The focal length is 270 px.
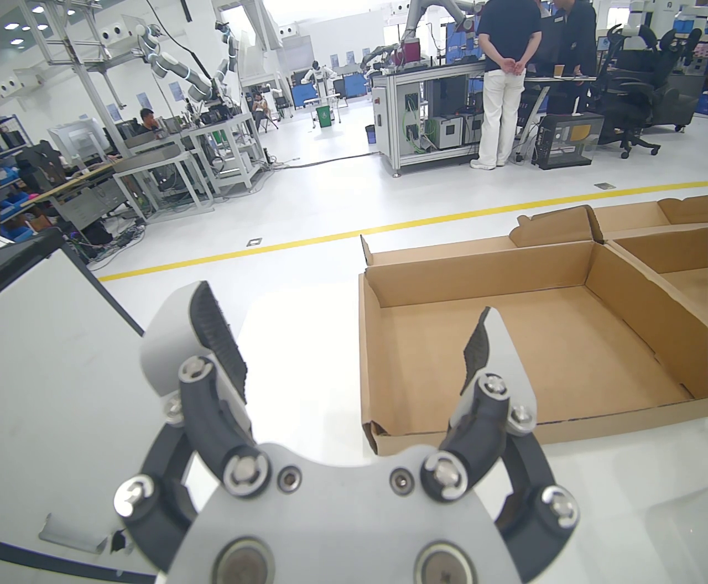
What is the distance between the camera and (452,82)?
2769 mm

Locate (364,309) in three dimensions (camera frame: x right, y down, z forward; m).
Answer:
(0.023, 0.016, 0.306)

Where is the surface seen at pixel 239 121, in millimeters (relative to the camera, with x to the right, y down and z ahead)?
(-1408, -2315, 3415)

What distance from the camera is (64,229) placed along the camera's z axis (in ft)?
8.436

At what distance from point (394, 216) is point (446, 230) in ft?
1.655

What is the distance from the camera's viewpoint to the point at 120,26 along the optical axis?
2678mm

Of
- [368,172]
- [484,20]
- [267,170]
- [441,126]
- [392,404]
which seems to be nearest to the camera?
[392,404]

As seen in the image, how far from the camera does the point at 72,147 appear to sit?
284.3 cm

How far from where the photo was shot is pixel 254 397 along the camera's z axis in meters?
0.324

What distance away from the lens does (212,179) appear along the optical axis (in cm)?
350.6

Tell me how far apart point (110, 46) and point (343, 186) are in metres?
3.283

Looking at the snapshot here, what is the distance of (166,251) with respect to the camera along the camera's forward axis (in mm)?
2574

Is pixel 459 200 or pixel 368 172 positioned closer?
pixel 459 200

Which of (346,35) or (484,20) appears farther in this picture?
(346,35)

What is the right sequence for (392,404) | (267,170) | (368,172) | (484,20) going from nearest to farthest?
1. (392,404)
2. (484,20)
3. (368,172)
4. (267,170)

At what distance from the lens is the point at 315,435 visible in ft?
0.919

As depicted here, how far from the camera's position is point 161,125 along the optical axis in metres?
3.631

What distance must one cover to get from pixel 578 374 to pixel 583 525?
143mm

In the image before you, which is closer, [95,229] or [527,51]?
[527,51]

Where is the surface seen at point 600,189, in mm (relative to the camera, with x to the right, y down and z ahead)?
(2170, -904, 2099)

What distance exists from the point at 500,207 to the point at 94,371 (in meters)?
2.534

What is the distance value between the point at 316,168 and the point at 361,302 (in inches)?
151.68

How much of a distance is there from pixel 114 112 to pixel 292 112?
146.36 inches
